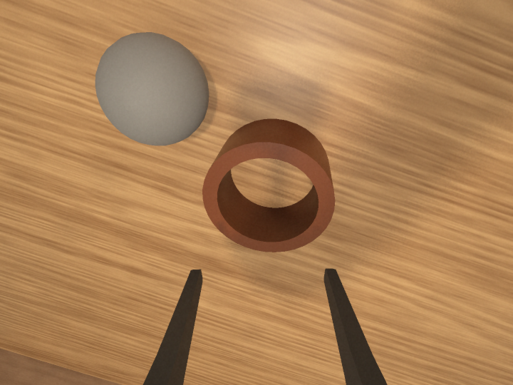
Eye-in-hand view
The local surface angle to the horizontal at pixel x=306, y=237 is 0 degrees.
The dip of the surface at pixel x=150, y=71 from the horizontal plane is 37 degrees.
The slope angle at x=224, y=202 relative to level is 90 degrees.
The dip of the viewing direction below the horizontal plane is 56 degrees.
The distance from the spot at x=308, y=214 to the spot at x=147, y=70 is 153 mm.
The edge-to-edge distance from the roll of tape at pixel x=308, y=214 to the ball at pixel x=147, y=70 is 24 mm.
